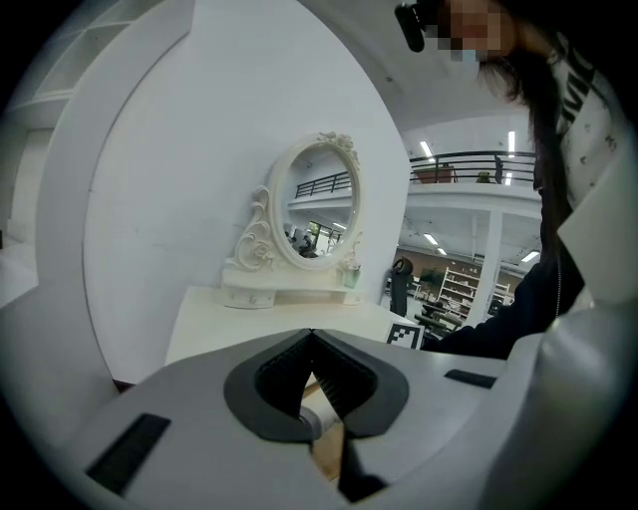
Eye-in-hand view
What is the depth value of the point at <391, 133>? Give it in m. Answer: 0.911 metres
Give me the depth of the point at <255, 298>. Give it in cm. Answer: 45.9 centimetres
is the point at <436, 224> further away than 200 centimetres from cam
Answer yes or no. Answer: Yes
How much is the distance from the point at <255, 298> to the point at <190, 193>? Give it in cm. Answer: 43.3 centimetres
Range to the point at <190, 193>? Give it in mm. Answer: 413 millimetres
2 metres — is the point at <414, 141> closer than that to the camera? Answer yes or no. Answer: No
